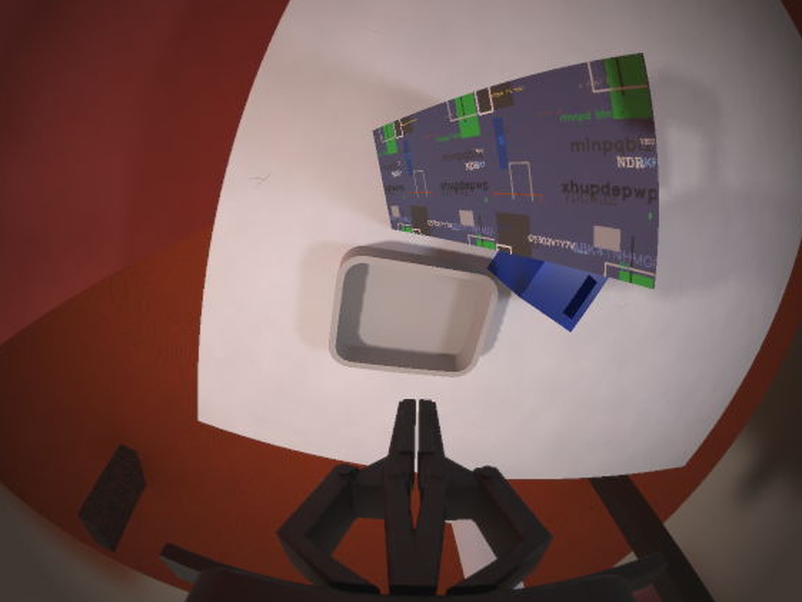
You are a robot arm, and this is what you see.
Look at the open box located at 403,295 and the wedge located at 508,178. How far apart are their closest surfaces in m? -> 0.016 m
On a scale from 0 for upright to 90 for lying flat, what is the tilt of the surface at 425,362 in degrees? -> 1 deg
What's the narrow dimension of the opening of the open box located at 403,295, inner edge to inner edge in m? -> 0.081 m
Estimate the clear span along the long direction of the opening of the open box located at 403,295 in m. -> 0.113 m
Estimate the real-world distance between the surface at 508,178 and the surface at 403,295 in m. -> 0.153 m
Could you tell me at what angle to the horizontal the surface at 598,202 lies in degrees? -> 67 deg
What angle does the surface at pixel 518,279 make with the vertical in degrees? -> 0 deg
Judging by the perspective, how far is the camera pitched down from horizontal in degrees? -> 67 deg
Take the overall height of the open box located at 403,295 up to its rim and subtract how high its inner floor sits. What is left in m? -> 0.026 m
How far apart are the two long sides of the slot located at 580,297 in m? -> 0.012 m
